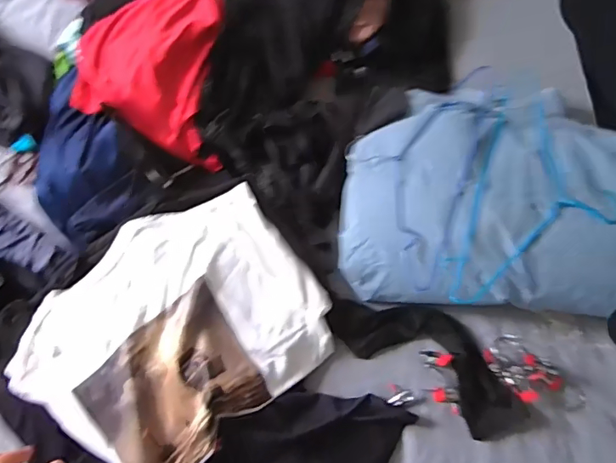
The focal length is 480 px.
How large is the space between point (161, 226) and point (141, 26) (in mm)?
366

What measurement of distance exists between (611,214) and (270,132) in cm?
57.3

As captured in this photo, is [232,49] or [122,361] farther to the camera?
[232,49]

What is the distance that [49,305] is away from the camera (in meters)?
0.770

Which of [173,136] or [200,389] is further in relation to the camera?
[173,136]

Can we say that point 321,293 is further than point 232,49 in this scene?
No

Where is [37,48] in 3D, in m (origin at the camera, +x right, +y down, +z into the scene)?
(-0.577, -0.389, 0.988)

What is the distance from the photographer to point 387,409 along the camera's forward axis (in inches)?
31.93

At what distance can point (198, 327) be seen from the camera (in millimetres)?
768

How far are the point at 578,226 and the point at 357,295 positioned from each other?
35.6cm

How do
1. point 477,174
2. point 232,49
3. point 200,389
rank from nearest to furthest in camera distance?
point 200,389 < point 477,174 < point 232,49

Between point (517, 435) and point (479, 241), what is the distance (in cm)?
33.4

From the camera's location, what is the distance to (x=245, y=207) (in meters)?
0.850

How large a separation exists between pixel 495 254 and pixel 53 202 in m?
0.756

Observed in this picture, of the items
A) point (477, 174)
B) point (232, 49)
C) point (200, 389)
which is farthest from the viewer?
point (232, 49)

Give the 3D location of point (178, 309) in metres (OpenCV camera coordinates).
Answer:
(-0.216, 0.129, 0.779)

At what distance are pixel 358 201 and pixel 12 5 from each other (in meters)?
0.897

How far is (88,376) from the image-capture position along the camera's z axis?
2.471 ft

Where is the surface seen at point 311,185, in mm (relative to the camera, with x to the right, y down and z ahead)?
(4, -83, 866)

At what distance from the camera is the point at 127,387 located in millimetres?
741

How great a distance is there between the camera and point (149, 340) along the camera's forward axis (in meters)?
0.760

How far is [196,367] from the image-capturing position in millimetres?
747

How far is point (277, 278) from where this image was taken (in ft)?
2.684
